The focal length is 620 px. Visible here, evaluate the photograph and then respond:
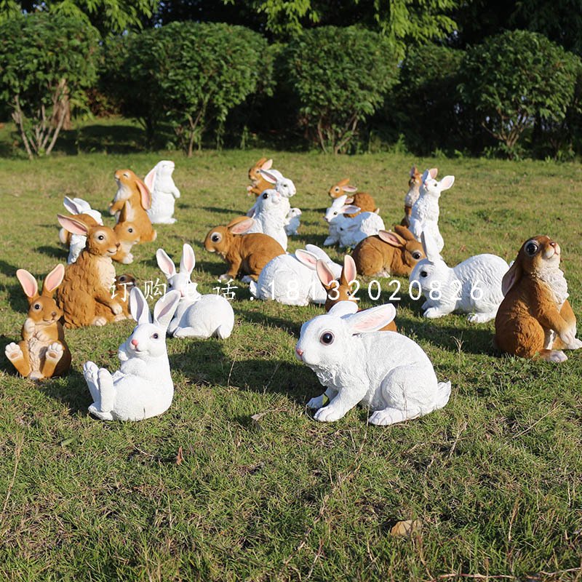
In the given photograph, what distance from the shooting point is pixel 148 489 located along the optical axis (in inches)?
131

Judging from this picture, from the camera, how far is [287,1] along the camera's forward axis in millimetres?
18969

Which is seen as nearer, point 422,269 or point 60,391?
point 60,391

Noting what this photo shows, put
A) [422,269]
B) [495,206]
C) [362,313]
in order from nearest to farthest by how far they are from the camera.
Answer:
[362,313]
[422,269]
[495,206]

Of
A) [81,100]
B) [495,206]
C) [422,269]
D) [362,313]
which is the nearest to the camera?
[362,313]

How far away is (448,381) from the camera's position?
410cm

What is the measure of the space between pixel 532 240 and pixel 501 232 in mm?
4813

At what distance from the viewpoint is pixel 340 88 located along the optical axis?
15.6 m

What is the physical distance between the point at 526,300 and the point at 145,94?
13.1 m

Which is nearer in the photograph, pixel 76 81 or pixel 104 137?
pixel 76 81

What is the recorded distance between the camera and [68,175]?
13.9 meters

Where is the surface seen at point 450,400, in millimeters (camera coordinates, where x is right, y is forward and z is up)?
(1077, 4172, -739)

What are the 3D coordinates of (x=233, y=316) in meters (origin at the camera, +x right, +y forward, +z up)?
(-0.51, 5.48, -0.23)

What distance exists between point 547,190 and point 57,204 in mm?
9485

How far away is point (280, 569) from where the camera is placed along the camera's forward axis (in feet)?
9.11

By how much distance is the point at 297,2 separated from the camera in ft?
61.9

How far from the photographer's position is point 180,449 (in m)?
3.62

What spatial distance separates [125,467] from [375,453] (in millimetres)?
1430

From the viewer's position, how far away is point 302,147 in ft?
57.4

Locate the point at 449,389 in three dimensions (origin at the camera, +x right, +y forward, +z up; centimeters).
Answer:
(104, 404, -64)

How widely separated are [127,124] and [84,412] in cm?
1836

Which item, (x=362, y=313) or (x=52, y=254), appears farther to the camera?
(x=52, y=254)

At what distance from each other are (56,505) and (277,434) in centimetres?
130
